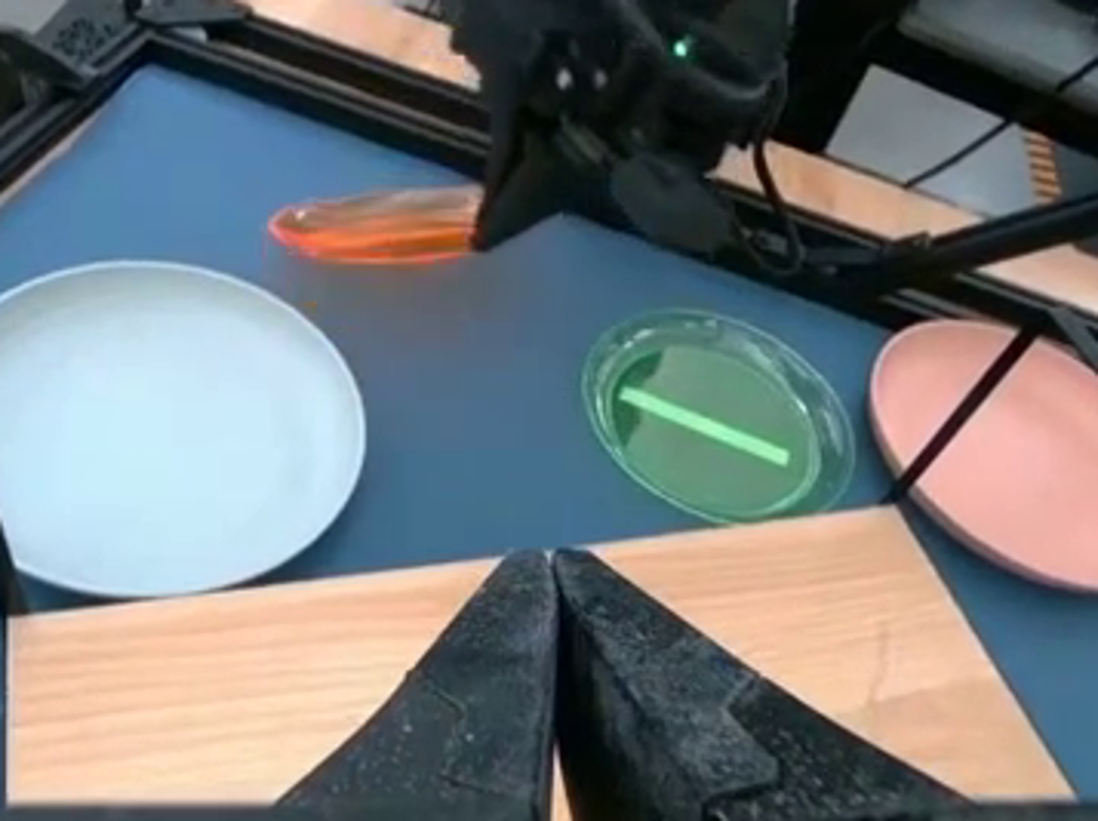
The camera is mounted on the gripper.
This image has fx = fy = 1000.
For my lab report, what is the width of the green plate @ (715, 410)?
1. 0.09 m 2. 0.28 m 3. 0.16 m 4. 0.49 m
3
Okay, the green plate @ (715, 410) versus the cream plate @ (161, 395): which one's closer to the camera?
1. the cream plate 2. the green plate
1
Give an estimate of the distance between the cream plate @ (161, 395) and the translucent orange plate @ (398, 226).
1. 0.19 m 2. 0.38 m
1
